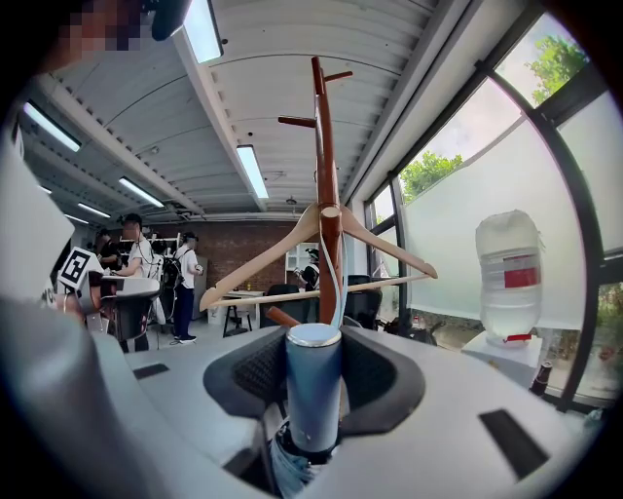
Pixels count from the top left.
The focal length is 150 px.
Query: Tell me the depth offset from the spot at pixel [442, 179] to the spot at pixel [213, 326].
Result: 1.45 m
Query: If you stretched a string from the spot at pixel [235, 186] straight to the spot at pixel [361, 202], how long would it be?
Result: 2.62 m
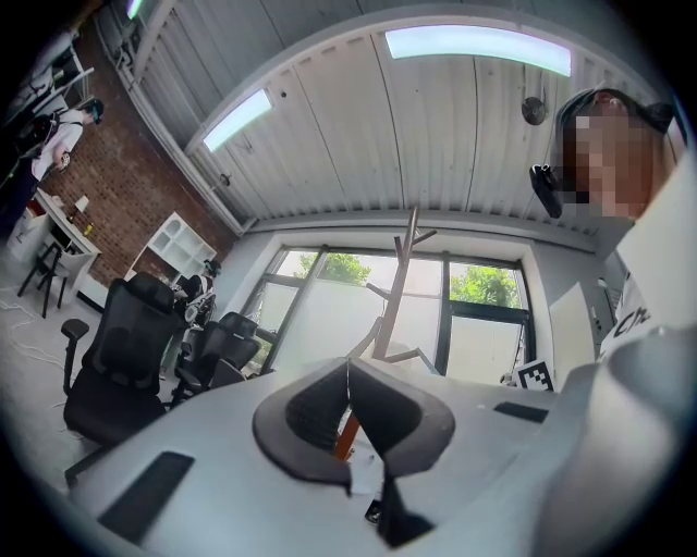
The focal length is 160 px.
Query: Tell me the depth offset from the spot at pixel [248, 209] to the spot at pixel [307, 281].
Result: -0.57 m
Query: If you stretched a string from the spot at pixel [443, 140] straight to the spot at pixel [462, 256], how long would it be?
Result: 1.29 m
